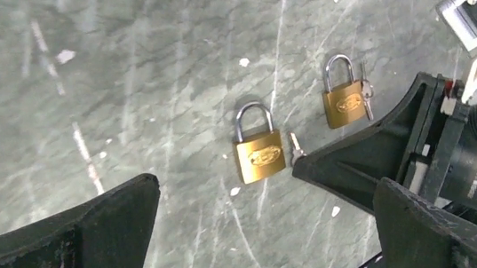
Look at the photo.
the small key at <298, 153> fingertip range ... 16.6 cm
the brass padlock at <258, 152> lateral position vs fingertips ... left by 1.0 cm
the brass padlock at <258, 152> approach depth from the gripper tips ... 8.7 cm
